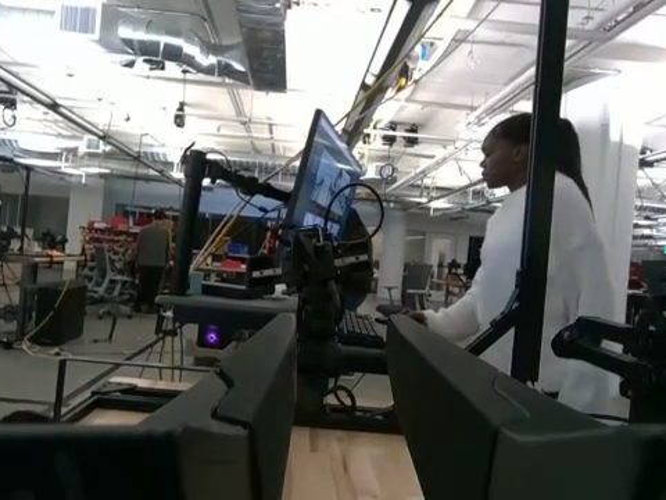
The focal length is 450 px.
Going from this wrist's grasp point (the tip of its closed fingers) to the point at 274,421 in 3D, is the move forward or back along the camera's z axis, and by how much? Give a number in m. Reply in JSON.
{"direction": "back", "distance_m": 0.039}

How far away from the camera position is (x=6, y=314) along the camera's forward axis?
11.370ft

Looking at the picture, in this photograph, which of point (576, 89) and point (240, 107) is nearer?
point (576, 89)

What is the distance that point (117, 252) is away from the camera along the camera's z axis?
4529 millimetres

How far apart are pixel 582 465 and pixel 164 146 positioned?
5.390m

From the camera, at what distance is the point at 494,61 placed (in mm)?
4094

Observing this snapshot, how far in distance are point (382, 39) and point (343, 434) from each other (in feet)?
9.640

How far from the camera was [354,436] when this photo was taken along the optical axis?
28.50 inches

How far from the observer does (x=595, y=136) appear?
3947 millimetres

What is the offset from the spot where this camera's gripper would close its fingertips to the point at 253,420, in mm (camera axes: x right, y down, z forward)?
(-13, 2, -51)

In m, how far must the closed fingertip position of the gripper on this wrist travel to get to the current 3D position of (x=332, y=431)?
0.679

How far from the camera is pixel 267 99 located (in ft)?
14.912

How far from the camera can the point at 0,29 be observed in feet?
10.415

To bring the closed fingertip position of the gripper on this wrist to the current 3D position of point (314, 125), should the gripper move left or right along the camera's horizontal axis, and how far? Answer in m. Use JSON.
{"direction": "left", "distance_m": 0.050}

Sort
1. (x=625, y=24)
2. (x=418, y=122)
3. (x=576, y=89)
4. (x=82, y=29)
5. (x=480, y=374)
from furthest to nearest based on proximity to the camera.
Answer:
(x=418, y=122) → (x=576, y=89) → (x=625, y=24) → (x=82, y=29) → (x=480, y=374)

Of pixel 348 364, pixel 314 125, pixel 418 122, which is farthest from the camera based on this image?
pixel 418 122

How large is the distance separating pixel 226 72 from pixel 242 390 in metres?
4.045

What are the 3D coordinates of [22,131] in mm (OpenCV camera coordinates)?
(-3286, -1259, 4514)

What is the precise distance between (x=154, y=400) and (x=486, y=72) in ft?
14.417

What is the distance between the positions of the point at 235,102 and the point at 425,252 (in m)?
2.668

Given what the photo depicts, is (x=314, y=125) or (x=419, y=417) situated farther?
(x=314, y=125)

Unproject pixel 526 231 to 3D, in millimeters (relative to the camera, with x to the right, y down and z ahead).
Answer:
(325, -31, 781)

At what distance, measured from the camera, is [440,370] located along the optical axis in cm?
7.6

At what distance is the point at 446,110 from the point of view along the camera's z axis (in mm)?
5087

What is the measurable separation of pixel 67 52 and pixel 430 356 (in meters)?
4.389

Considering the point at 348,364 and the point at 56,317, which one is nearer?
the point at 348,364

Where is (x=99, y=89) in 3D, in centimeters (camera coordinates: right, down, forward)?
(-229.4, -157.2, 424.3)
